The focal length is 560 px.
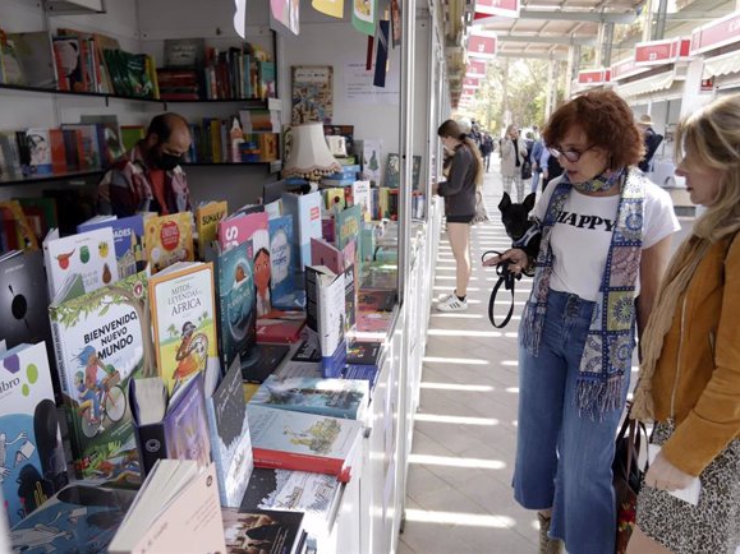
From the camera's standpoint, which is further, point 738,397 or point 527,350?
point 527,350

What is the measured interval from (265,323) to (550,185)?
3.59ft

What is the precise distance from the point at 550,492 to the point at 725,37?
31.9 ft

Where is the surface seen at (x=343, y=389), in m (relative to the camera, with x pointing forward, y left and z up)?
(1.27, 0.06, -0.26)

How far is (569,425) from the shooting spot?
1.85m

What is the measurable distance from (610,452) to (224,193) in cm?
384

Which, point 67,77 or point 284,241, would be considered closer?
point 284,241

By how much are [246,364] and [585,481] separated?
1.18m

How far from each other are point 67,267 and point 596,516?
1737 millimetres

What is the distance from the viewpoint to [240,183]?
472 centimetres

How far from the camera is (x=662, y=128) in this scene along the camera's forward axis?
14078 millimetres

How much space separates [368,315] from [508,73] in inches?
1574

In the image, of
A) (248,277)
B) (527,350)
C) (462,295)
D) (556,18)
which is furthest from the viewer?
(556,18)

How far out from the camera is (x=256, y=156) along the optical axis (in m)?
4.50

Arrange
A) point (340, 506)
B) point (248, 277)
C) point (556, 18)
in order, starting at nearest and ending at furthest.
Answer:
point (340, 506) < point (248, 277) < point (556, 18)

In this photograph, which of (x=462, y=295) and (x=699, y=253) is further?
(x=462, y=295)

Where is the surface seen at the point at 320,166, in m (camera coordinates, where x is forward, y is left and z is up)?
(3.22, 0.29, 0.64)

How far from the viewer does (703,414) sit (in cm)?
124

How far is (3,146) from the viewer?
3.32 metres

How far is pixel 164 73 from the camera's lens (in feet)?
14.8

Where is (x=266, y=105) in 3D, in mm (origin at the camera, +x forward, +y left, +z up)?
(4375, 809, 1345)

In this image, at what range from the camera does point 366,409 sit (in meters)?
1.23

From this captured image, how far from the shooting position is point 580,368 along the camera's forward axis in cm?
175
